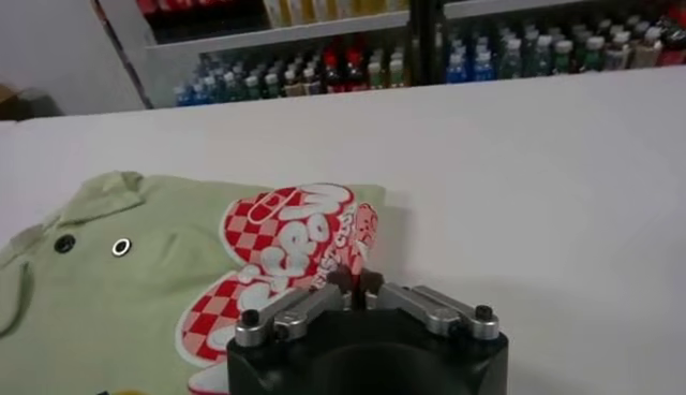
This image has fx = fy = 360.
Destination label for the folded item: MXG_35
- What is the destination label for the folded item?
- MXG_35
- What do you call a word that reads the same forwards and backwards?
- A word that reads the same in both directions is called a palindrome.
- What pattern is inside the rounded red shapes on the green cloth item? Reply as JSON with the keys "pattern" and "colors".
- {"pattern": "checkered", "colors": ["red", "pink"]}
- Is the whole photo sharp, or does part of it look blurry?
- The photo looks soft overall, and the bottles in the background are blurry.
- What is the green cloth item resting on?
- The green cloth item is resting on a white tabletop.
- Please tell me whether the spot at [144, 93] or the spot at [655, 319] is farther from the camera.
- The spot at [144, 93].
